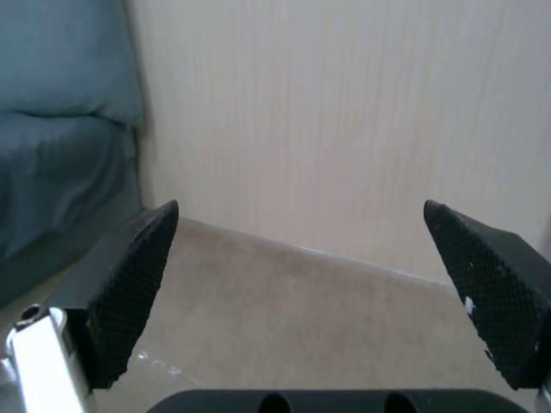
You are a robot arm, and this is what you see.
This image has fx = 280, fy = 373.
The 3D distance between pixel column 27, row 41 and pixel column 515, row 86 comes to 124.8 cm.
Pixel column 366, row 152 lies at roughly 73.7 cm from the camera.
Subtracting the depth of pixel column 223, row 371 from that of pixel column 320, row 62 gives 11.5 cm.
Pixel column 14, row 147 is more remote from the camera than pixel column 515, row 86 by 9.2 cm.
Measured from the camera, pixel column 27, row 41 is 80.0 cm away.
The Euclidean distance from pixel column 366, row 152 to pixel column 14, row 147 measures 87.1 cm.
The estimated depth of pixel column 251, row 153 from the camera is 86.4 cm.
